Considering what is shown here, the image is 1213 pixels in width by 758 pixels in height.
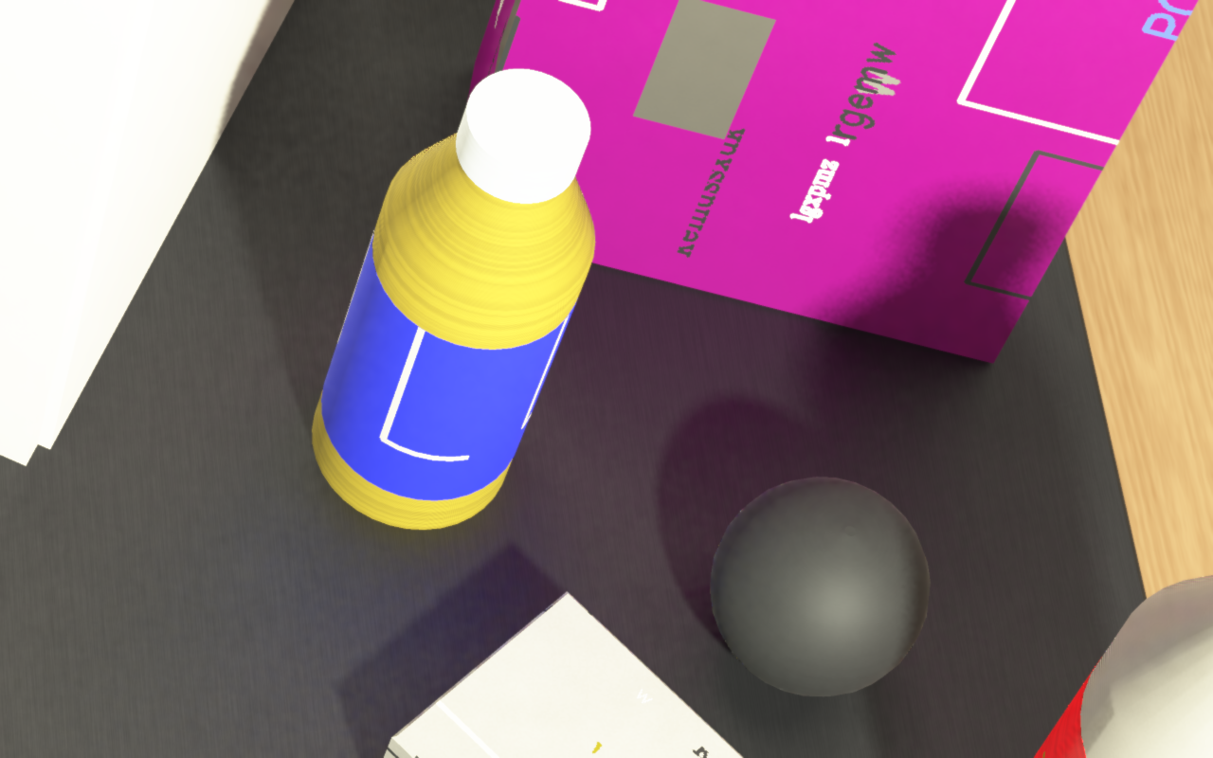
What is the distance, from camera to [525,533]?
3.639 ft

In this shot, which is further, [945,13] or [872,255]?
[872,255]

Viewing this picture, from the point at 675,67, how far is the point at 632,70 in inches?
0.45

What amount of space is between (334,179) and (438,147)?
0.456 ft

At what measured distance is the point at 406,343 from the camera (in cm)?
103.8

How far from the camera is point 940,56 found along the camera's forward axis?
1069 millimetres

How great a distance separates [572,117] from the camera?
100.1 cm

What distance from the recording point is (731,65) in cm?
108.4

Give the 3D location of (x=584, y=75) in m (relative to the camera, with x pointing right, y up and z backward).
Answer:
(-0.006, 0.079, -1.095)

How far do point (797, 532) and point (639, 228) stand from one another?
0.120 metres

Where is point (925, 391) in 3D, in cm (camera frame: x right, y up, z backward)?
(8.8, -0.4, -116.5)

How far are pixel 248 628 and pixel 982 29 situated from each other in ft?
0.789

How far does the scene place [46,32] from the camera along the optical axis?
0.944 metres

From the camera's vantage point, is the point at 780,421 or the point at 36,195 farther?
the point at 780,421

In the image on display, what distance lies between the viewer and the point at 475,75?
3.855ft

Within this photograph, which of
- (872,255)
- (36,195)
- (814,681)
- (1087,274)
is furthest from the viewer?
(1087,274)

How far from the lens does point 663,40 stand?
1.079 m

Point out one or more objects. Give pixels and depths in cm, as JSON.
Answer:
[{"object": "bottle", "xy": [460, 308], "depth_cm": 101.8}]
